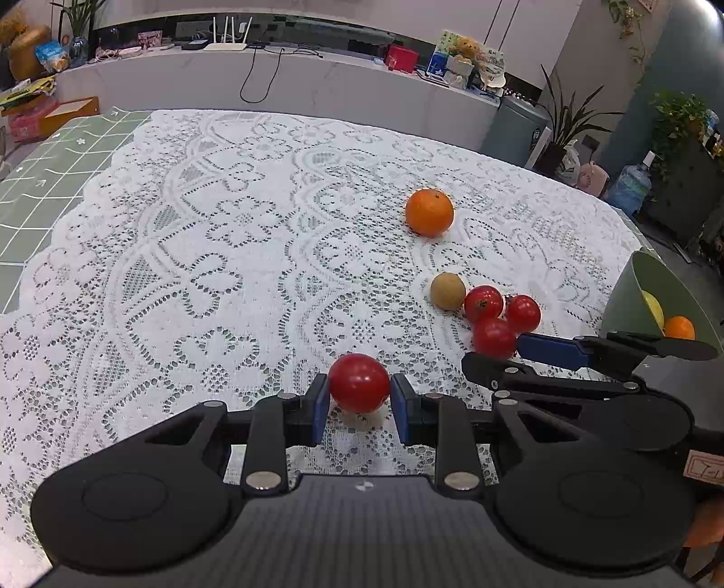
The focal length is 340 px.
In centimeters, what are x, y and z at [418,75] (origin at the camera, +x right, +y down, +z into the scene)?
(26.9, -113.3, 139.8)

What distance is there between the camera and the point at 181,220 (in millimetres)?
243

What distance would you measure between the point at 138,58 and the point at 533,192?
5.726 feet

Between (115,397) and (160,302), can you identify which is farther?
(160,302)

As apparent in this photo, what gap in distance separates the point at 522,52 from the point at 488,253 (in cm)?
193.9

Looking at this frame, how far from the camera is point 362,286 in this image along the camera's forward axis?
24.1cm

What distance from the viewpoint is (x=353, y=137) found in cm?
41.3

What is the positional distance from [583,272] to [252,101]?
155.6 cm

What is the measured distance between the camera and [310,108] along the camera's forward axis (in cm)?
140.6

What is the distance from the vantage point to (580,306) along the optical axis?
0.991 feet

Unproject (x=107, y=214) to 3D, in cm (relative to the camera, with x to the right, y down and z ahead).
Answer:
(-22.7, -7.8, 22.6)

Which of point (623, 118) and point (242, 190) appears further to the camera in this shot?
point (623, 118)

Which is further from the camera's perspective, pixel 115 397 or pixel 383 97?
pixel 383 97

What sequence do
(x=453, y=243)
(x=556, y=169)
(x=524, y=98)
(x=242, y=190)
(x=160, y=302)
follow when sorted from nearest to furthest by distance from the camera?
(x=160, y=302), (x=242, y=190), (x=453, y=243), (x=524, y=98), (x=556, y=169)

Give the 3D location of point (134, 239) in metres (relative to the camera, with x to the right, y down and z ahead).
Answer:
(-0.180, -0.050, 0.216)

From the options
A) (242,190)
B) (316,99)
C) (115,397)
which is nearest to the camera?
(115,397)

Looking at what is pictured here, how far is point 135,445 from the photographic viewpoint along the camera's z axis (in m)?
0.062

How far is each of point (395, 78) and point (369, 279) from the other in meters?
1.509

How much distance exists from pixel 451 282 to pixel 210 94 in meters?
1.610

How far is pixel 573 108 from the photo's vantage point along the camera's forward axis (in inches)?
61.80

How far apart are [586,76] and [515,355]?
7.613 feet

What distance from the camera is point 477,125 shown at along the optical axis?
1.542 metres

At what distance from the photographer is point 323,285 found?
0.764 feet
